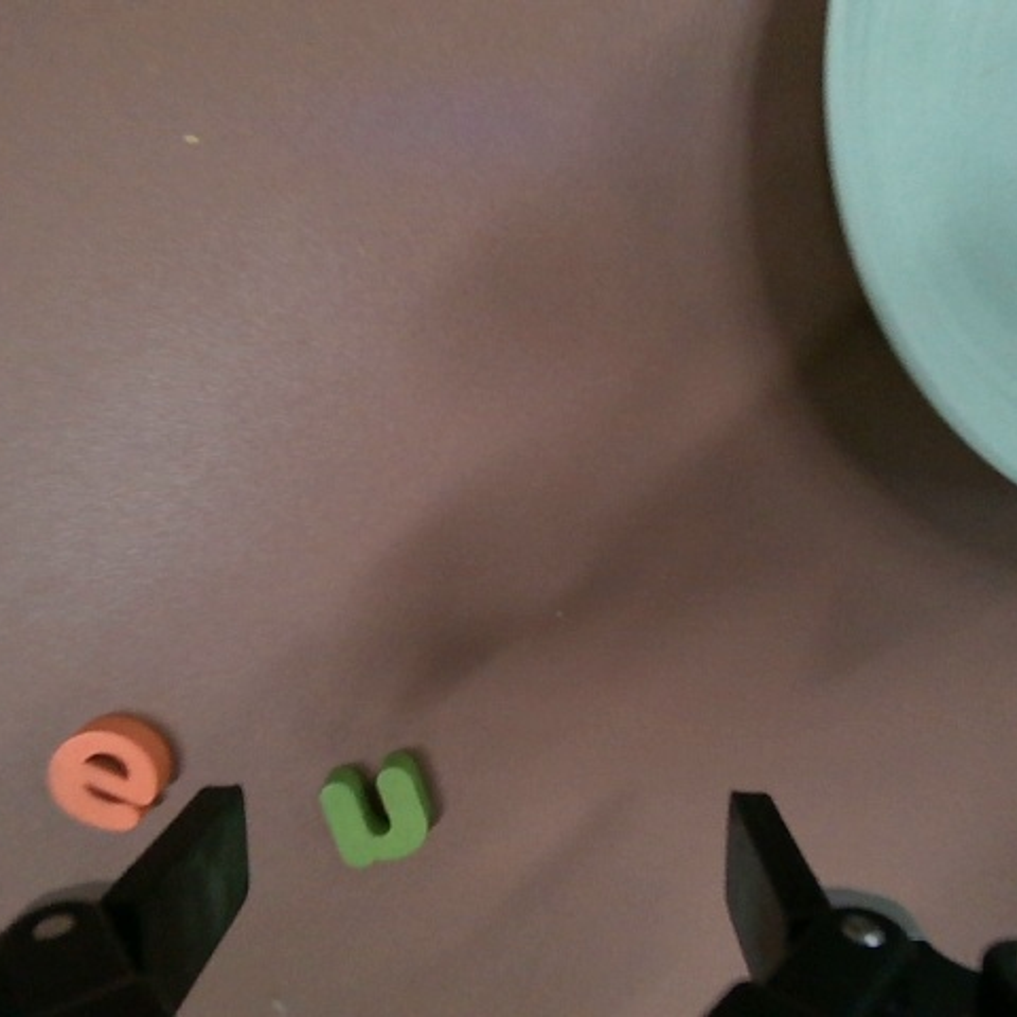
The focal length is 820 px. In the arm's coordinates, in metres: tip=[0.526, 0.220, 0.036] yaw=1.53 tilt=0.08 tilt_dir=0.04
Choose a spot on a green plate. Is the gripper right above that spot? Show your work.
Green plate: pixel (1007, 276)
Going straight down, the gripper lands at: (501, 721)
Gap right in the picture: about 0.114 m
Gap up in the picture: about 0.105 m
Picture right, in the arm's axes = (cos(yaw), sin(yaw)) = (cos(1.53), sin(1.53)) = (0.041, 0.999)
Picture up, in the arm's axes = (-sin(yaw), cos(yaw)) = (-0.999, 0.041)
Move = gap right * picture right + gap up * picture up = 0.114 * (0.041, 0.999) + 0.105 * (-0.999, 0.041) = (-0.100, 0.118) m
New position = tip + move = (0.526, 0.220) + (-0.100, 0.118) = (0.426, 0.338) m
Length of the move = sqrt((-0.100)^2 + 0.118^2) = 0.155 m
Lined up (within 0.02 m)? 0.155 >= 0.02, so no
